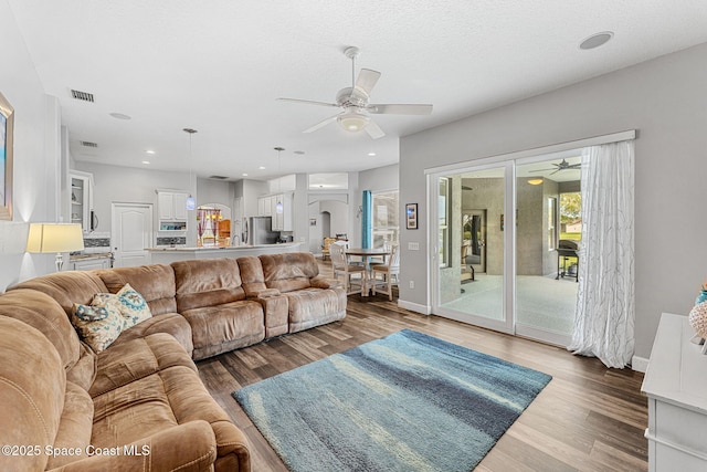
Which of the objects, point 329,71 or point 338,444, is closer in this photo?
point 338,444

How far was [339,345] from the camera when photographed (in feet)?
11.7

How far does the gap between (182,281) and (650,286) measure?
479cm

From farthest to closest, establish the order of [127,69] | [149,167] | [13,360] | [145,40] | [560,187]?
[149,167] > [560,187] > [127,69] > [145,40] > [13,360]

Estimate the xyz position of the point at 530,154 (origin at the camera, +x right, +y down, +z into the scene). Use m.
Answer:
(2.10, -0.97, 3.59)

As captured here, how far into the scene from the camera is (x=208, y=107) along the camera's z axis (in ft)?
12.8

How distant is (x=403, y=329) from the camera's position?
4062 mm

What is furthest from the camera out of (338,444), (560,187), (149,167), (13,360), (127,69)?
(149,167)

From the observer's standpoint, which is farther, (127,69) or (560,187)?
(560,187)

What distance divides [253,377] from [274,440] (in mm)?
927

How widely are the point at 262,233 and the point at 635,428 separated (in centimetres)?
919

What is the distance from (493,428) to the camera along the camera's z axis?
207 cm

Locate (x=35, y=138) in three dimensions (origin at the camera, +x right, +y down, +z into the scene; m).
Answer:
(-3.14, -0.96, 2.99)

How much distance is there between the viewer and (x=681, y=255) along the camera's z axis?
2.64 m

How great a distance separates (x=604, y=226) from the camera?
3039mm

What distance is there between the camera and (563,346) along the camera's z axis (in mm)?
3408

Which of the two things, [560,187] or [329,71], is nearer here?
[329,71]

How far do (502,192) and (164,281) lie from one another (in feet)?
14.0

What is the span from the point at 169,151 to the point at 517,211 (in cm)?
642

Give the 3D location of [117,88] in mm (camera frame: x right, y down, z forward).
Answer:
(-2609, -1625, 3350)

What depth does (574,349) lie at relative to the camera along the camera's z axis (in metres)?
3.25

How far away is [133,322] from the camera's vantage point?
2680mm

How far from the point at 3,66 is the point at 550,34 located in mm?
3996
